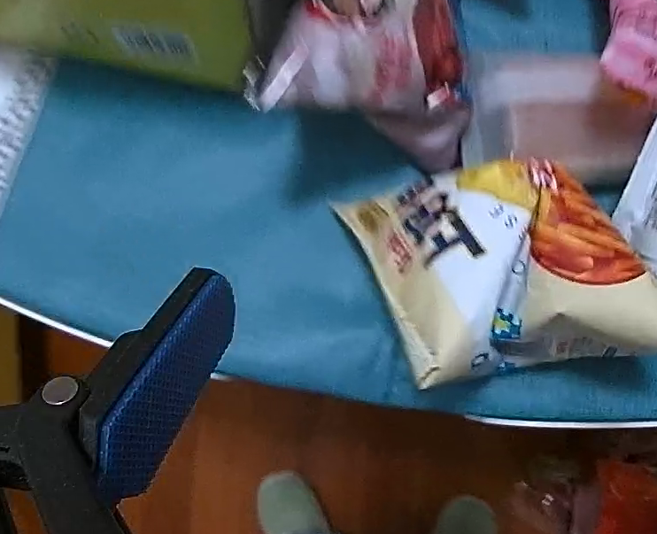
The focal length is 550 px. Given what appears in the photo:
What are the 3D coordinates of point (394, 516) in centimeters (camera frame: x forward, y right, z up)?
(80.5, 7.9, -40.2)

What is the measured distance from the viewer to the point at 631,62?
181 mm

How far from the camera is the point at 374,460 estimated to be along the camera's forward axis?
829mm

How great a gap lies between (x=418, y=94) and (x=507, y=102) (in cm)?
4.4

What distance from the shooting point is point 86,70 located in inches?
10.74

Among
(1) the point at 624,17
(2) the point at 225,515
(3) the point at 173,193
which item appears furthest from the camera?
(2) the point at 225,515

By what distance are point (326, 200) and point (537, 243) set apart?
113mm

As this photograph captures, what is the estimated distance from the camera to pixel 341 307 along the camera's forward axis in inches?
9.12

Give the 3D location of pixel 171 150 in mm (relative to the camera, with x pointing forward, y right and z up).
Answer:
(256, -78, 52)

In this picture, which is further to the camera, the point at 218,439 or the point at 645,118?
the point at 218,439

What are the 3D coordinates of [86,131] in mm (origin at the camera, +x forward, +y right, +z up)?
(263, -130, 61)

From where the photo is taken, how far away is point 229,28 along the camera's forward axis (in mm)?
216

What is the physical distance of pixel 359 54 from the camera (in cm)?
18.5

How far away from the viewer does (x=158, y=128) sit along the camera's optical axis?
0.851 ft

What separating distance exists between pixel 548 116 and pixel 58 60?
0.884 feet

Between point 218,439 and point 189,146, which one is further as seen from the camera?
point 218,439

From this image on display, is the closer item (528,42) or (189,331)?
(189,331)

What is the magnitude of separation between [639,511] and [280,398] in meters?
0.54

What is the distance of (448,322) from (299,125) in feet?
0.43

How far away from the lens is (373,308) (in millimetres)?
230

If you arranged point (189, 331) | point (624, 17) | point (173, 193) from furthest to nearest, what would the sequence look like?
point (173, 193) > point (624, 17) > point (189, 331)

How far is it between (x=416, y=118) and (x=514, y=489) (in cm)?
76.5

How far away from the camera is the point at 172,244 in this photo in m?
0.24
